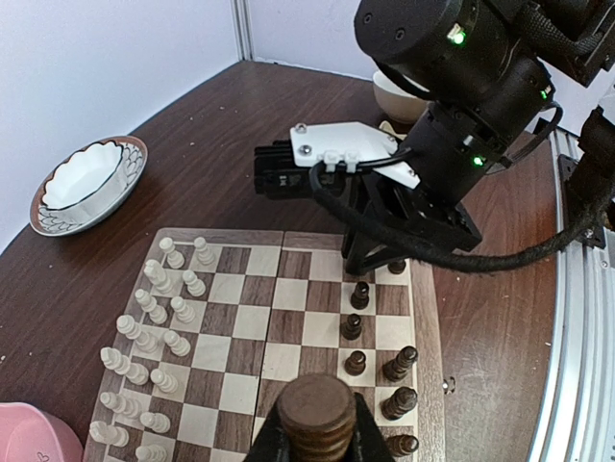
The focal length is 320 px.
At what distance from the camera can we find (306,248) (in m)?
0.306

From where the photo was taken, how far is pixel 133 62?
476 mm

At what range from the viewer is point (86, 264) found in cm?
33.1

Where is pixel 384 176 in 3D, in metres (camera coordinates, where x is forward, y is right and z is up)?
(0.196, 0.043, 0.040)

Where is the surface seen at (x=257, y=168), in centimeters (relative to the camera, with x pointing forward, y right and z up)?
(17.5, -3.3, 4.0)

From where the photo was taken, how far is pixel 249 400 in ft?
0.721

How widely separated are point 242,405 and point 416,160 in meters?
0.210

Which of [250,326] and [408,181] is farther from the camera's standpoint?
[250,326]

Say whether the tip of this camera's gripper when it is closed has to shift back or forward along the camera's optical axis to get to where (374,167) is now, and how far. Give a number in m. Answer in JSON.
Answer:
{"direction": "forward", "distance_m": 0.084}

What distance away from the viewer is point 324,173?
17.6cm

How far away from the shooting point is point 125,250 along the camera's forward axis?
0.342 m

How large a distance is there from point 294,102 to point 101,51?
1.201 feet

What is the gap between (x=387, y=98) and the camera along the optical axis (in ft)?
1.457

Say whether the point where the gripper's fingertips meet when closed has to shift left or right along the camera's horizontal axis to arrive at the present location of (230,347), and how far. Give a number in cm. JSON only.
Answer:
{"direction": "left", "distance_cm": 7.1}

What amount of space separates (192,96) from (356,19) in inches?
21.88

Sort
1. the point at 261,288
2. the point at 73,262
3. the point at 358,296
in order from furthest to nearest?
the point at 73,262, the point at 261,288, the point at 358,296

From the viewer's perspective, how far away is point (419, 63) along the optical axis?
111mm

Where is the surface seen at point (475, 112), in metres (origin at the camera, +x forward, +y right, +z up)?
(0.154, 0.087, 0.070)

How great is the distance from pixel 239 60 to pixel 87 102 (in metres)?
0.419

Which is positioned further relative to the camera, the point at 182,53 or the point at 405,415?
the point at 182,53

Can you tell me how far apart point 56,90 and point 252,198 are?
0.392 m

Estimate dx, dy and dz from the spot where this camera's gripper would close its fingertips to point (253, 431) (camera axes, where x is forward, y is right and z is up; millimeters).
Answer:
(112, -47, -86)

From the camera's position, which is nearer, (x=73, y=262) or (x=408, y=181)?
(x=408, y=181)

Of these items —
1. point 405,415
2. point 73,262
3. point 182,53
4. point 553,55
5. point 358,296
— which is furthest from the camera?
point 182,53

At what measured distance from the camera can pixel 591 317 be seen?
0.265 metres

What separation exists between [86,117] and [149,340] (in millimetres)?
445

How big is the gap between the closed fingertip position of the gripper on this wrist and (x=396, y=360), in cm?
12.9
